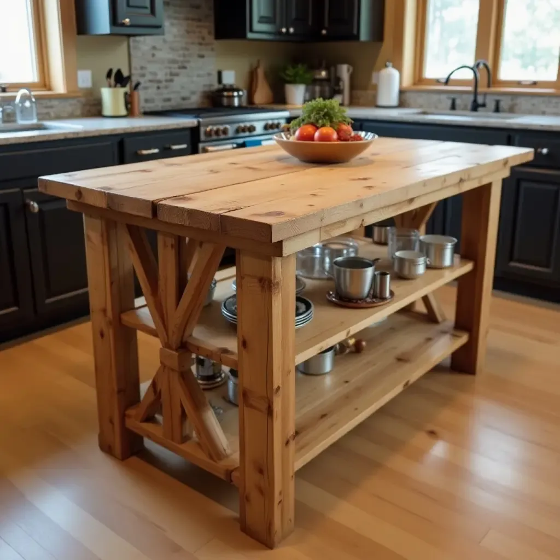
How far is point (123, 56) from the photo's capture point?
3.77 m

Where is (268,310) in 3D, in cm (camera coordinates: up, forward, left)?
(-7, 151, 3)

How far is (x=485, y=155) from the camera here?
92.7 inches

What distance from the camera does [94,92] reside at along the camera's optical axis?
369 centimetres

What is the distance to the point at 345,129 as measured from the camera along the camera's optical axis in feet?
7.16

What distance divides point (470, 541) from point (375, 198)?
94cm

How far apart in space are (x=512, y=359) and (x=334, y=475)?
118 centimetres

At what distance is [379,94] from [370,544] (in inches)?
133

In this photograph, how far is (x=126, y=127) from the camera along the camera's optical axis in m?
3.12

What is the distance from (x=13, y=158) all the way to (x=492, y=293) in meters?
2.53

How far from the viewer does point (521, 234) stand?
3406 millimetres

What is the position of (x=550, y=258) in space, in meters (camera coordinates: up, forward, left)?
(0.11, 3.34, -1.40)

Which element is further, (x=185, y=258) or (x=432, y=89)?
(x=432, y=89)

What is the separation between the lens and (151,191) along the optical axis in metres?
1.68

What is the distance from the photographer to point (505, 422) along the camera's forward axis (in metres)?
2.29

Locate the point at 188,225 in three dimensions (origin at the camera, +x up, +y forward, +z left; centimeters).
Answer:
(13, 151, 21)

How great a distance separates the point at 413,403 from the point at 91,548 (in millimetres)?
1269

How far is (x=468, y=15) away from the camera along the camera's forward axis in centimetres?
412

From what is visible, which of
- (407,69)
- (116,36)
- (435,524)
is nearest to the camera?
(435,524)

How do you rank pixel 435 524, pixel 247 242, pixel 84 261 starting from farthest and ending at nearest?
pixel 84 261 > pixel 435 524 > pixel 247 242

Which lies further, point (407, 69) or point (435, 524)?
point (407, 69)

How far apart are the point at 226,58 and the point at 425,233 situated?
1823 mm

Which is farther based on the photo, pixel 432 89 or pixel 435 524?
pixel 432 89
